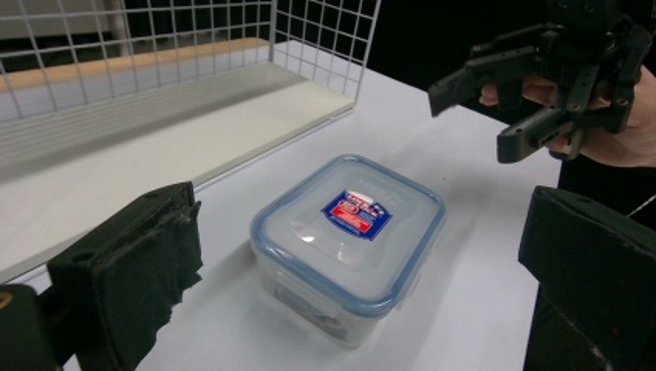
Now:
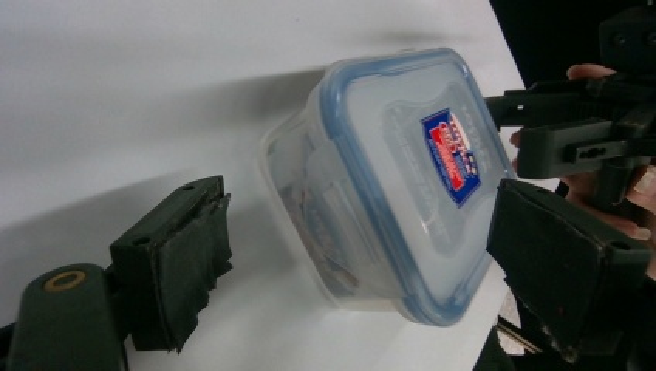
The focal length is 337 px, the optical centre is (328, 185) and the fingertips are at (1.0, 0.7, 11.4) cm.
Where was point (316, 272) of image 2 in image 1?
[321, 331]
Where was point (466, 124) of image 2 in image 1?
[366, 189]
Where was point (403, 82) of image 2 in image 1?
[303, 198]
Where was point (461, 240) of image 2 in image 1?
[382, 256]
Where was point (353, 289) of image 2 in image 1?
[341, 326]
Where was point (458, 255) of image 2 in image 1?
[382, 266]
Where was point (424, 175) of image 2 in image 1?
[333, 237]
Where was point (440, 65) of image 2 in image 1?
[333, 170]
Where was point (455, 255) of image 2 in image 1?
[379, 267]
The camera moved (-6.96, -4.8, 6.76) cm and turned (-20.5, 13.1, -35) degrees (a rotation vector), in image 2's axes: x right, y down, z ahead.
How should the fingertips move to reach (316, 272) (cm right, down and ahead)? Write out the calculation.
Match in image 1: (321, 331)
Lens distortion: small
With the camera's turn undone = (321, 331) rotated by (20.5, -13.1, 35) degrees = (203, 161)
Disparity in x = 203 - 316 = -113 px
Pixels from centre = 203 - 328 = -125 px
Depth = (focal length * move right - pixels from centre * move ahead) / disparity = (337 * (-6.96) - (-125) * 6.76) / (-113) = (-2345.52 - (-845)) / (-113) = -1500.52 / (-113) = 13.3 cm
Right of the camera = (x - centre x) * depth / focal length = (316 - 328) * 13.3 / 337 = -0.5 cm
Down from the camera = (y - centre y) * depth / focal length = (272 - 185) * 13.3 / 337 = 3.4 cm
Offset = (right, down, depth) - fingertips = (-0.5, 3.4, 13.3) - (1.0, 0.7, 11.4) = (-1.5, 2.7, 1.9) cm
Between the fingers? no
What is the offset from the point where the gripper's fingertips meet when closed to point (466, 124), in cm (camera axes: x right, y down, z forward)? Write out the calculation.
Match in image 1: (366, 189)
Lens distortion: small
With the camera's turn undone = (366, 189) rotated by (20.5, -13.1, 35) degrees = (321, 70)
Disparity in x = 321 - 466 = -145 px
Pixels from centre = 321 - 328 = -7 px
Depth = (focal length * move right - pixels from centre * move ahead) / disparity = (337 * (-6.96) - (-7) * 6.76) / (-145) = (-2345.52 - (-47.32)) / (-145) = -2298.2 / (-145) = 15.8 cm
Right of the camera = (x - centre x) * depth / focal length = (466 - 328) * 15.8 / 337 = 6.5 cm
Down from the camera = (y - centre y) * depth / focal length = (124 - 185) * 15.8 / 337 = -2.9 cm
Offset = (right, down, depth) - fingertips = (6.5, -2.9, 15.8) - (1.0, 0.7, 11.4) = (5.5, -3.6, 4.4) cm
Between the fingers? no
